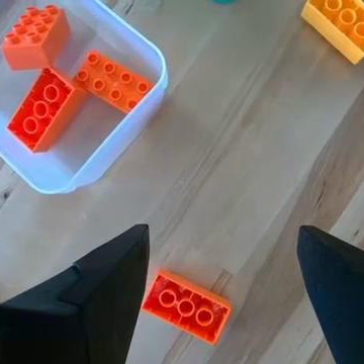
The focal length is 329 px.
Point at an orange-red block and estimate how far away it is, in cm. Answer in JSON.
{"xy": [185, 305], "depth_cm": 25.9}
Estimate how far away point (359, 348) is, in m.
0.074
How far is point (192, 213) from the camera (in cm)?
27.9
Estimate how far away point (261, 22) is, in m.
0.286
